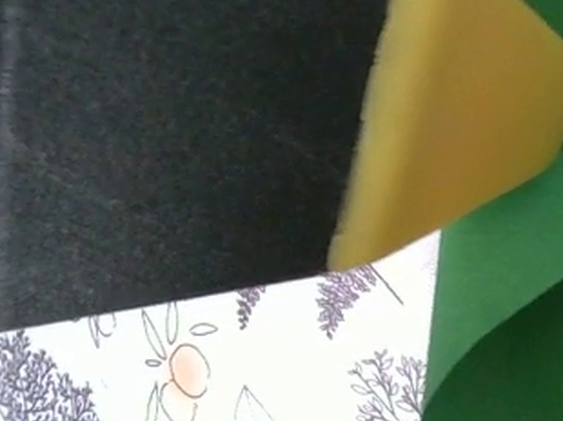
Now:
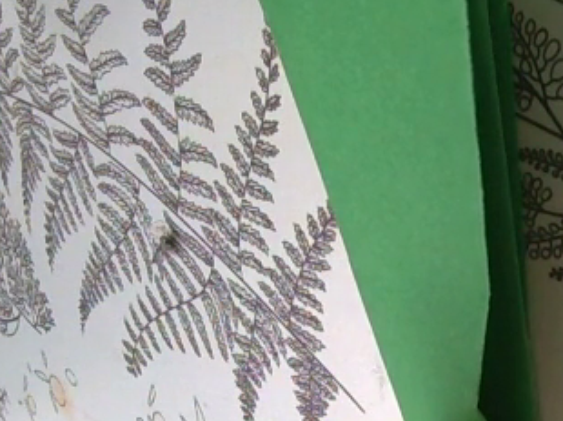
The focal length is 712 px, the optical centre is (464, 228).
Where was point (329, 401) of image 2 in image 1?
[361, 293]
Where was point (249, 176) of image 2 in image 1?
hidden
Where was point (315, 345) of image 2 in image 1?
hidden
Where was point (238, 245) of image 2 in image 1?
hidden
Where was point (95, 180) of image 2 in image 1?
hidden
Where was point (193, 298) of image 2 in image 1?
hidden
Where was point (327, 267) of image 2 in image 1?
hidden
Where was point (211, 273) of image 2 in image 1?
hidden
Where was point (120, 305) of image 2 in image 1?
hidden
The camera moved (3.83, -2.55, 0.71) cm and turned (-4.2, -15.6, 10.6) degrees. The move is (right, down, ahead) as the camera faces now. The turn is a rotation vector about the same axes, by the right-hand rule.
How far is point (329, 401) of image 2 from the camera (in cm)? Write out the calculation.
Match in image 1: (361, 293)
Lens distortion: small
With the camera's turn undone = (361, 293) rotated by (4.2, 15.6, -10.6) degrees = (564, 240)
Parallax in x = 564 − 329 = 235 px
Pixels from centre = 564 − 464 = 100 px
Depth = (focal length × move right − pixels from centre × move ahead) ÷ parallax = (712 × 3.83 − 100 × 0.71) ÷ 235 = (2726.96 − 71) ÷ 235 = 2655.96 ÷ 235 = 11.3 cm
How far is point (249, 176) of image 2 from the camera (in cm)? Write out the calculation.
Match in image 1: hidden, so can't triangulate
Depth ≈ 11.3 cm
